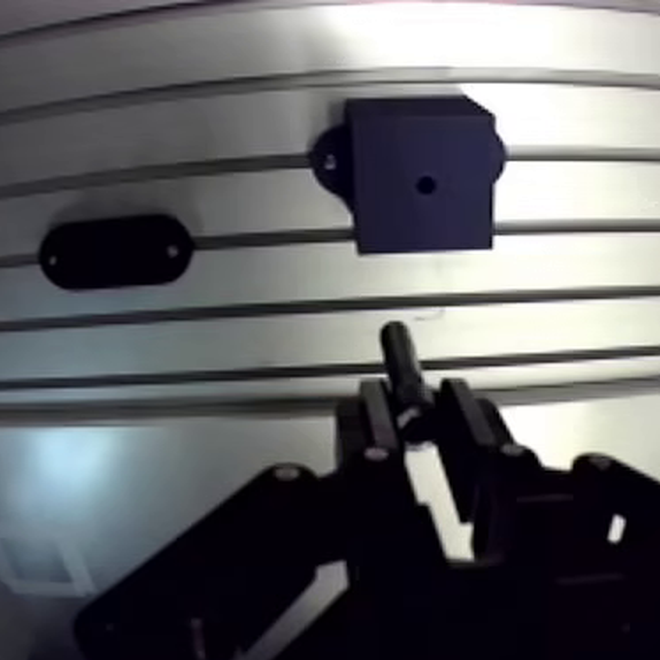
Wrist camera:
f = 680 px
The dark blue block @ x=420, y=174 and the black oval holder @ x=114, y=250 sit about 0.199 m from each other.
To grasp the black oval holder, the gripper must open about 0.046 m.
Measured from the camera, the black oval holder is 0.420 m away.
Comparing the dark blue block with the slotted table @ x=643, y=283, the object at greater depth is the slotted table.
